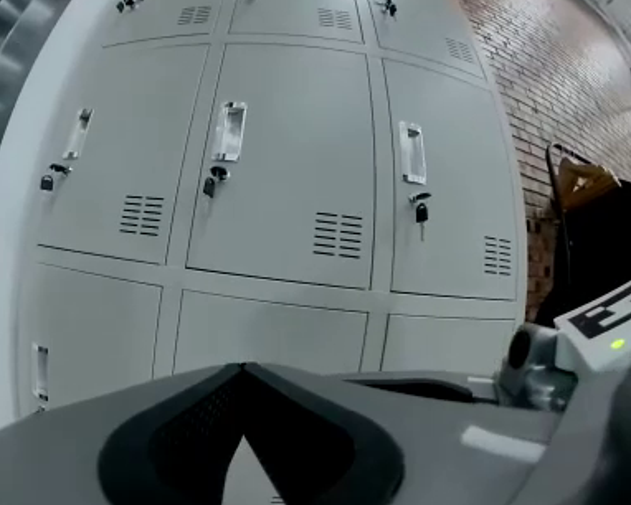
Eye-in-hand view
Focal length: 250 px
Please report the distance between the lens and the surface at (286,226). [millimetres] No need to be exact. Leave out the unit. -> 334
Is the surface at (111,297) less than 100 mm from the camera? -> Nope.
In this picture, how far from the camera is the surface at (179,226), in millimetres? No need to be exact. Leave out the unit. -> 304
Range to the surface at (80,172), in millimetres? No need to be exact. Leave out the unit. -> 273
